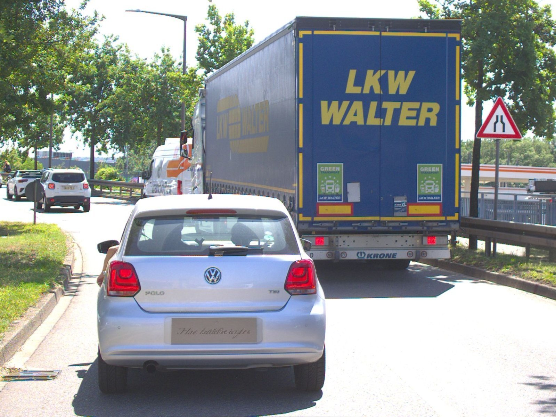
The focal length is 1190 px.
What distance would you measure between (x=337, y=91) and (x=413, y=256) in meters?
2.77

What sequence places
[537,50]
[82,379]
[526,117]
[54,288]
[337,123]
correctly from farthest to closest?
[526,117]
[537,50]
[337,123]
[54,288]
[82,379]

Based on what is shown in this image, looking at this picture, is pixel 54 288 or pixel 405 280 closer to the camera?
pixel 54 288

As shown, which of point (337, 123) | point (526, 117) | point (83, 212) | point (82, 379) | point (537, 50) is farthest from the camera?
point (83, 212)

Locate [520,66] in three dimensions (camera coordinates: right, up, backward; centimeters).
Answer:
(446, 259, -2200)

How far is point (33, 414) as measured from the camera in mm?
7994

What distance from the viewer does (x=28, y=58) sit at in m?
21.1

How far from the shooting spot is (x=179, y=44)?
59886mm

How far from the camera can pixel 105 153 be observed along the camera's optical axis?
70.5m

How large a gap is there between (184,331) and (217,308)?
0.27 m

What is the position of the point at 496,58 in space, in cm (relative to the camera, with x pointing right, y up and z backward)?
(391, 265, -2135)

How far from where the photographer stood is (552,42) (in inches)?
880

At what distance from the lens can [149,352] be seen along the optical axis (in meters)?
8.03

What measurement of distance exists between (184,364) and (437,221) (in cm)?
1061

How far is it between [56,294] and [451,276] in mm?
8077

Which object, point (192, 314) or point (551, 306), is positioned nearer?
point (192, 314)

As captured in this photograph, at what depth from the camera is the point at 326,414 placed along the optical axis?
808 centimetres

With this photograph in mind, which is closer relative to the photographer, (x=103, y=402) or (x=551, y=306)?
(x=103, y=402)

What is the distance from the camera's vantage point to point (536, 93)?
21.5 meters

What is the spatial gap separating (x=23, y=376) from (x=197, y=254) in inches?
66.9

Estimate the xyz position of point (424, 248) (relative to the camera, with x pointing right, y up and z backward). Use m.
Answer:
(2.25, -0.62, -18.34)

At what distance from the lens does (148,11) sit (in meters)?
52.9

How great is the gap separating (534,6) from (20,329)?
44.5ft
